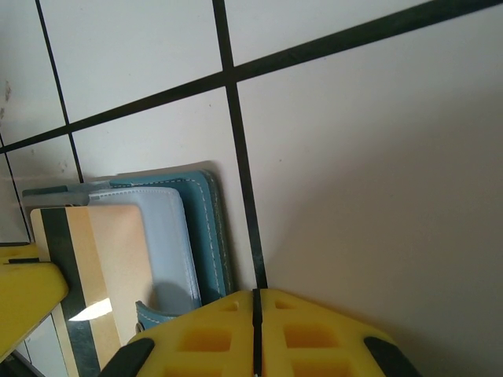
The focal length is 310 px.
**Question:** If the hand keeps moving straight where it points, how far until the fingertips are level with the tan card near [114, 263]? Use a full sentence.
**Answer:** Only counting the approach direction, the tan card near [114, 263] is forward of the fingertip plane by 2.8 centimetres.

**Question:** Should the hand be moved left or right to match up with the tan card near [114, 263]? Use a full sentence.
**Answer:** Relative to the gripper, the tan card near [114, 263] is on the left.

